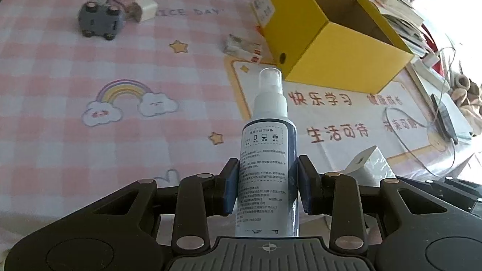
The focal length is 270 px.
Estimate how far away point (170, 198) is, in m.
0.090
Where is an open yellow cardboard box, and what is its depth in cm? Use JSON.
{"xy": [328, 36], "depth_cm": 35.9}
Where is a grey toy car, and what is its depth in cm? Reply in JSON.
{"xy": [101, 19], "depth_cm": 27.4}
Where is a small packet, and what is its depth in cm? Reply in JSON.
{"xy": [242, 47], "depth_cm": 39.0}
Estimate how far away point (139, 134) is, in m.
0.245
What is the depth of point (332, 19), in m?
0.619
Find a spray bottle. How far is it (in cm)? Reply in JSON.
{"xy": [268, 149], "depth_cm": 13.6}
